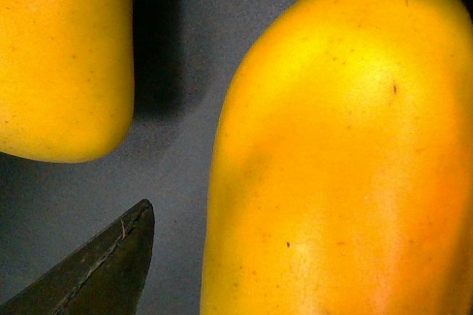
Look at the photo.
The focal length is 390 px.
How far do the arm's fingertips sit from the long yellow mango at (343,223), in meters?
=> 0.036 meters.
